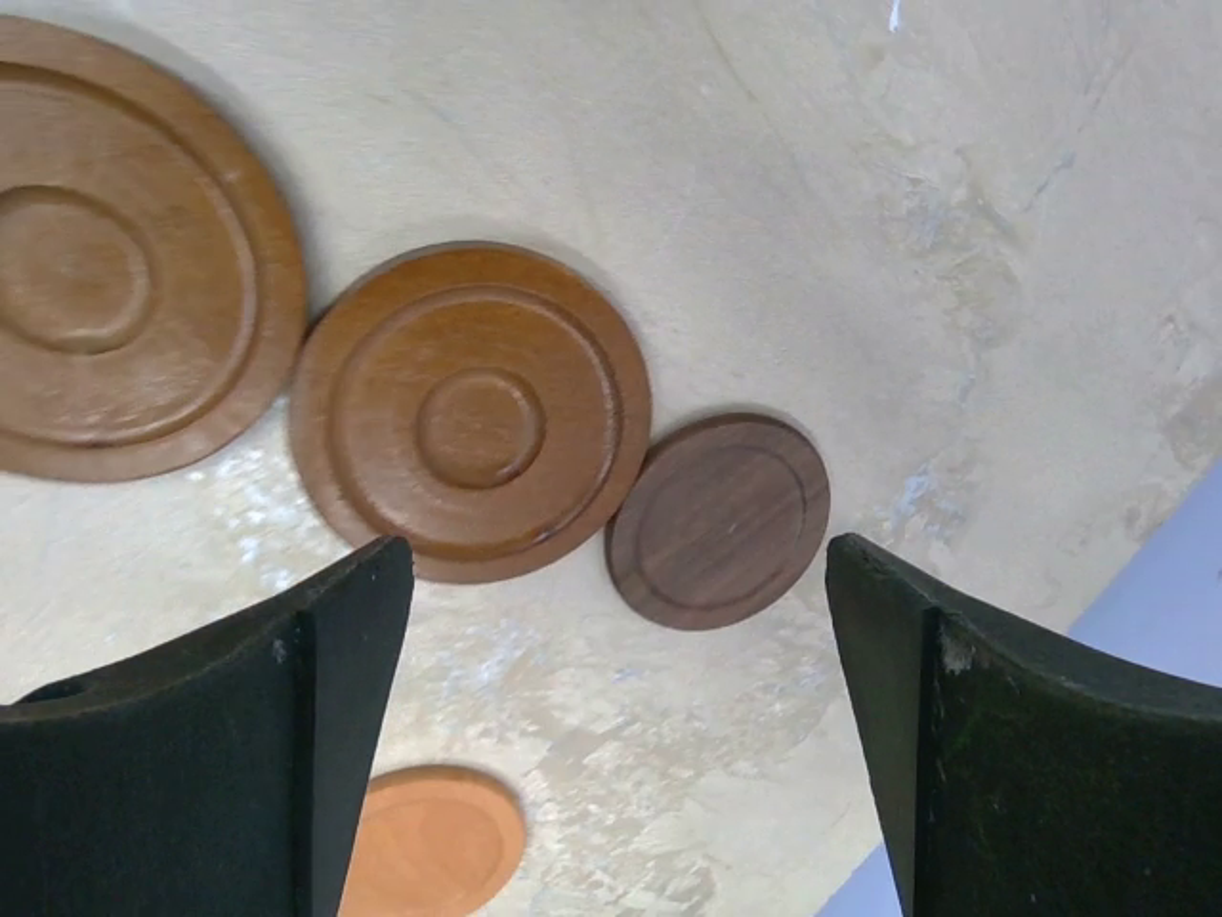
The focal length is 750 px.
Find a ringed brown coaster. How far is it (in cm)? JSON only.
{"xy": [468, 419], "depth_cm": 22.9}
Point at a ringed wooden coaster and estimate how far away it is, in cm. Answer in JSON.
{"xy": [155, 277], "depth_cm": 18.7}
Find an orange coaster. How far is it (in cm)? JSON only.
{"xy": [440, 849], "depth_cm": 30.3}
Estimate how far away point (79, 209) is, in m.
0.18
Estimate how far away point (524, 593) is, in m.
0.27
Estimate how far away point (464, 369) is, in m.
0.22
